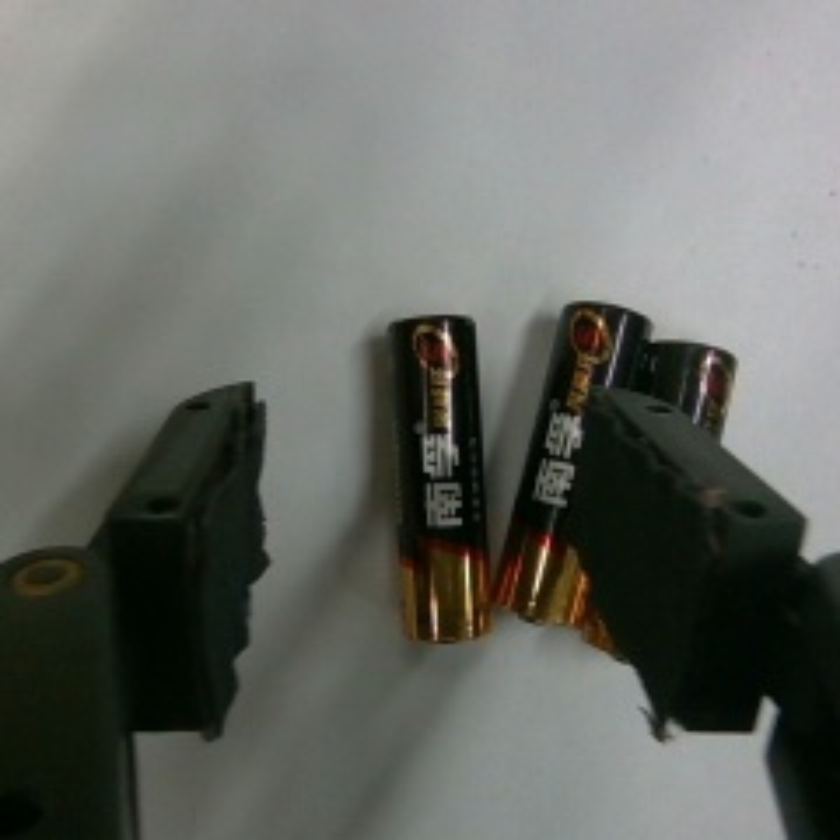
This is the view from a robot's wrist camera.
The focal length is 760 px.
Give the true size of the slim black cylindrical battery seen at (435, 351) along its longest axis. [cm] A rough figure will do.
5 cm, roughly.

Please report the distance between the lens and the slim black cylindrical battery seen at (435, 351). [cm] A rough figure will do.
11 cm, roughly.

